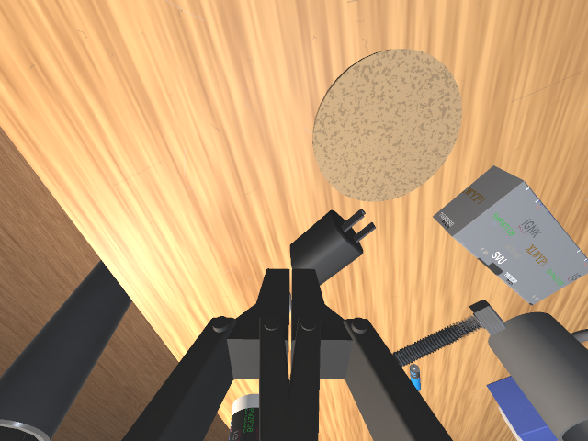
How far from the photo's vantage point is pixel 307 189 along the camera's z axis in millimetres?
185

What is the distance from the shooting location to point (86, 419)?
187.3 centimetres

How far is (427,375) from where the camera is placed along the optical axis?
326 mm

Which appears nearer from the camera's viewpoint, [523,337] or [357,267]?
[357,267]

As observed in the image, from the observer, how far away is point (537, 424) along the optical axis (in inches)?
11.67

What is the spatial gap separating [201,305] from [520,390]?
38.8cm

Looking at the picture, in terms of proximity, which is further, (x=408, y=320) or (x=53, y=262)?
(x=53, y=262)

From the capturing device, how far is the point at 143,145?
16.3 cm

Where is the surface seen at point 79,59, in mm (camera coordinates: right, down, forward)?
(-111, -84, 138)

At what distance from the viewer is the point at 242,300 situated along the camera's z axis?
23.9 centimetres

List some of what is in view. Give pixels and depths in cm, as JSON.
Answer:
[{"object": "cube", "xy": [520, 411], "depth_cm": 31.2}, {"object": "mug", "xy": [548, 370], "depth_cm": 23.4}, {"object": "bolt", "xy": [452, 333], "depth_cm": 25.6}, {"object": "coaster", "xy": [387, 124], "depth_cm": 16.1}, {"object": "plug", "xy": [329, 244], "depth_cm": 16.9}, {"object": "box", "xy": [514, 235], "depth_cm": 18.1}]

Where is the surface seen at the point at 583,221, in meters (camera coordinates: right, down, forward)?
(0.233, 0.001, 0.215)

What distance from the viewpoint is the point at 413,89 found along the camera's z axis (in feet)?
0.498

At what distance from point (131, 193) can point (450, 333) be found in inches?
11.82

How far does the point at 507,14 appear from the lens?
0.139m

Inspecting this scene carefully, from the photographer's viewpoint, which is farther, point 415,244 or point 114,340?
point 114,340

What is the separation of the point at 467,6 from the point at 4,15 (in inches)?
8.95

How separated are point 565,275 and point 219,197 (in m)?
0.267
